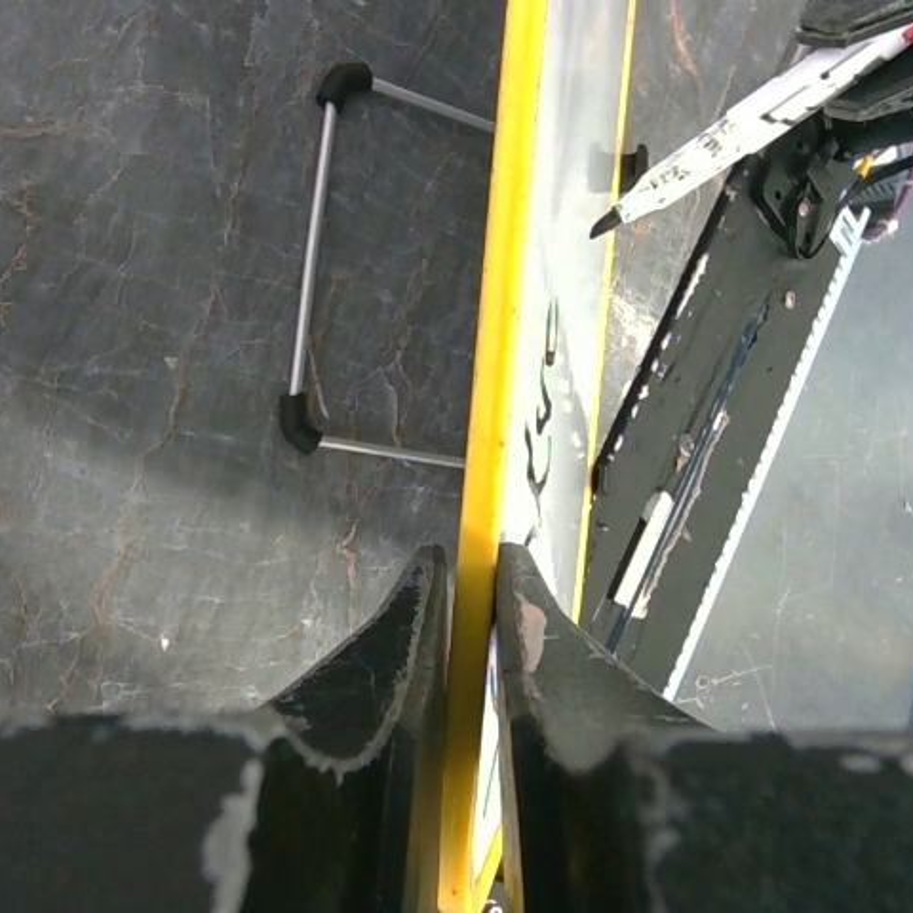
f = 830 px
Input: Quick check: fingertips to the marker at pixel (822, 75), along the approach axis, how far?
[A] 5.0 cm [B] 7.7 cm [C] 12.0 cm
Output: B
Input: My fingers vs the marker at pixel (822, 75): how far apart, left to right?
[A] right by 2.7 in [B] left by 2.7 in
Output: A
